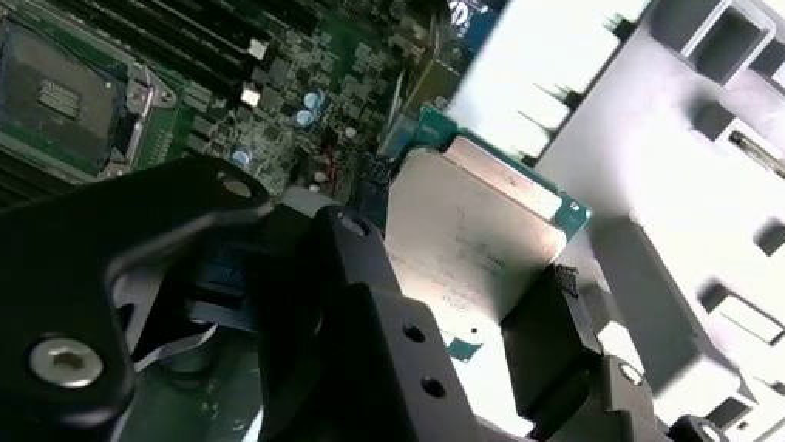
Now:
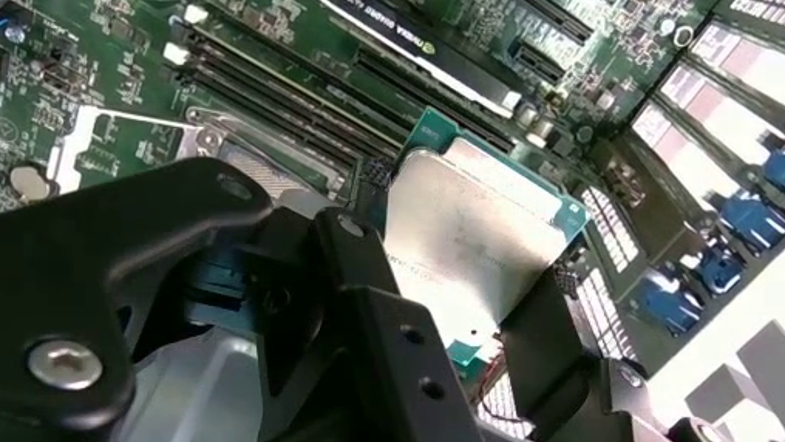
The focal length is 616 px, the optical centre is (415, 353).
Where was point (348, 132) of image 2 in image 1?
[139, 9]
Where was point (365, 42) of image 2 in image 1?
out of view
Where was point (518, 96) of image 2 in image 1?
out of view
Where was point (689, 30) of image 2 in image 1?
out of view
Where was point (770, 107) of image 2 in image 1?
out of view
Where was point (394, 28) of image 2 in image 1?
out of view
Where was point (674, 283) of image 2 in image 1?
hidden
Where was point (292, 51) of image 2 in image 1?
out of view
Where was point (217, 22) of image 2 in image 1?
out of view
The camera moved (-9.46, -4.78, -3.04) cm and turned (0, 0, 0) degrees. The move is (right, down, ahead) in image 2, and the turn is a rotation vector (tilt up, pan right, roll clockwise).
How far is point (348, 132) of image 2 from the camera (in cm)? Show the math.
In image 1: (139, 9)
Lens distortion: small
With the camera's turn undone = (139, 9) rotated by (0, 0, 0) degrees = (139, 9)
Shift in x = 139 - 348 = -209 px
Pixels from centre = 139 - 415 = -276 px
Depth = (focal length * move right - pixels from centre * move ahead) / shift = (616 * (-9.46) - (-276) * (-3.04)) / (-209) = (-5827.36 - 839.04) / (-209) = -6666.4 / (-209) = 31.9 cm
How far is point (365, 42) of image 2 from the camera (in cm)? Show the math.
In image 1: out of view, so can't triangulate
Depth: about 28.7 cm
